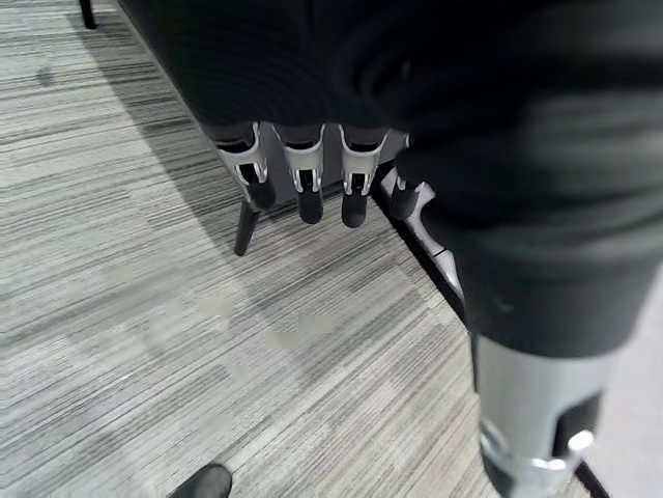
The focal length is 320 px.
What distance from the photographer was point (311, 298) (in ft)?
2.239

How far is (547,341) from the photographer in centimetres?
6.1

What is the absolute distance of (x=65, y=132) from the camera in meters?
0.606

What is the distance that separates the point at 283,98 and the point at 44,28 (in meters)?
0.968

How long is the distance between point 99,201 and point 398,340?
25.27 inches

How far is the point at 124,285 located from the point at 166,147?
0.306m

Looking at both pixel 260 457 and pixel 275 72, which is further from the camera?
pixel 260 457

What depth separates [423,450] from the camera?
65.8 cm

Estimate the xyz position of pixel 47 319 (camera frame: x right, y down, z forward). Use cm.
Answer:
(-43.7, 7.5, 49.0)

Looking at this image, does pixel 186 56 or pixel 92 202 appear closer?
pixel 186 56

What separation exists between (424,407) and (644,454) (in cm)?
44.0

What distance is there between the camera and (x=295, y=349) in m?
0.628

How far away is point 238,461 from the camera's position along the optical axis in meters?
0.523

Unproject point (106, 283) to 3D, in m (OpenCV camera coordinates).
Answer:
(-0.382, 0.025, 0.539)

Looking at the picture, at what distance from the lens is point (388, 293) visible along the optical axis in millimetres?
771

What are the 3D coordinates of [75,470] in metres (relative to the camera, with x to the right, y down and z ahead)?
(-0.356, 0.272, 0.440)

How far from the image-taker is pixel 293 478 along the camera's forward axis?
546mm

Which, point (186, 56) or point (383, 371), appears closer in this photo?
point (186, 56)

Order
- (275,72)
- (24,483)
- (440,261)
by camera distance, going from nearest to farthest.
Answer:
(275,72) < (24,483) < (440,261)

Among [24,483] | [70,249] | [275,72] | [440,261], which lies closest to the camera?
[275,72]

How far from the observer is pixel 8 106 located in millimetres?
581

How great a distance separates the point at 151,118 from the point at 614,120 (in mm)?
830

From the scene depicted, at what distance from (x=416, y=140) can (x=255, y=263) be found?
62.8 cm
